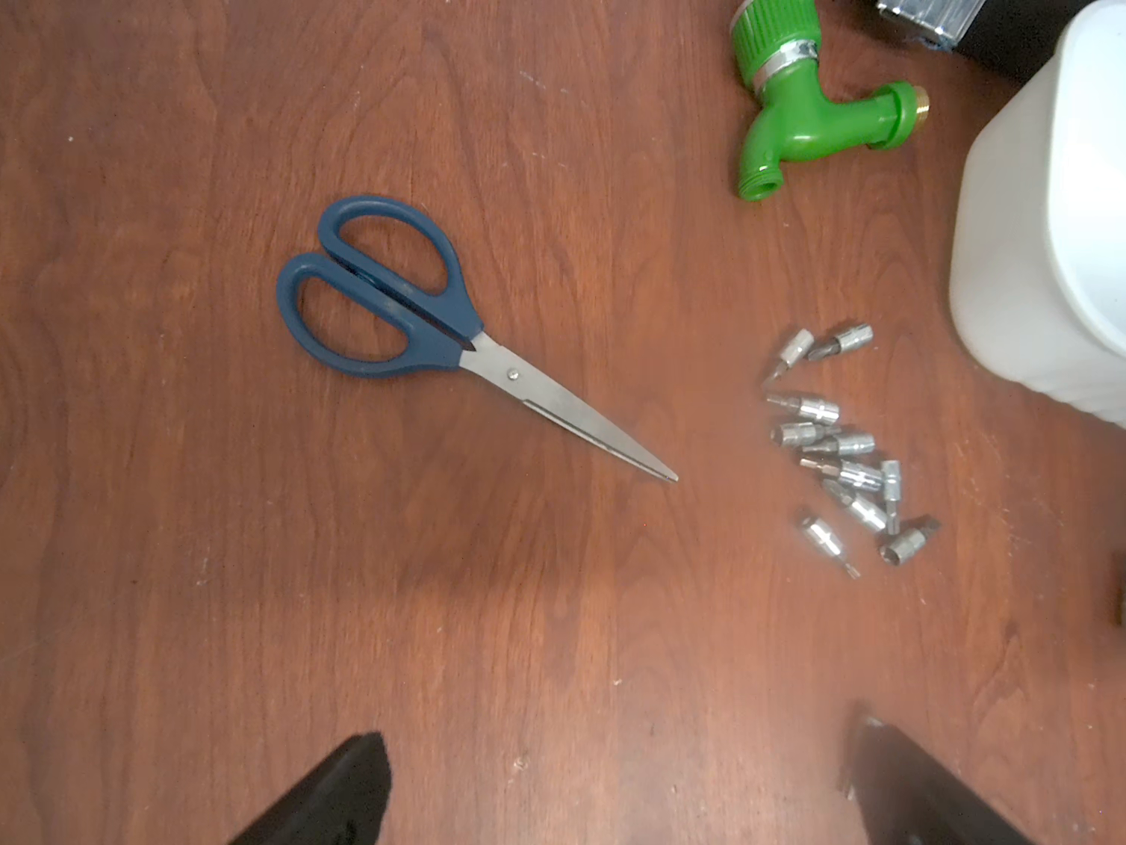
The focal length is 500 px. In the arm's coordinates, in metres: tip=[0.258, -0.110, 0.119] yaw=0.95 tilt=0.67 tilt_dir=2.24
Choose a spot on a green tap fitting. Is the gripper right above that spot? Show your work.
Green tap fitting: pixel (804, 125)
Spot straight below the gripper: (569, 645)
Gap right in the image ≈ 0.102 m
Gap up in the image ≈ 0.213 m
Image right, in the arm's axes = (cos(yaw), sin(yaw)) = (cos(0.95), sin(0.95)) = (0.582, 0.813)
Image up, in the arm's axes = (-sin(yaw), cos(yaw)) = (-0.813, 0.582)
Move = gap right × image right + gap up × image up = 0.102 × (0.582, 0.813) + 0.213 × (-0.813, 0.582) = (-0.114, 0.207) m
Goal = tip + move = (0.258, -0.110) + (-0.114, 0.207) = (0.144, 0.097) m
Length of the move = √((-0.114)² + 0.207²) = 0.236 m
Lined up (within 0.02 m)? 0.236 ≥ 0.02, so no
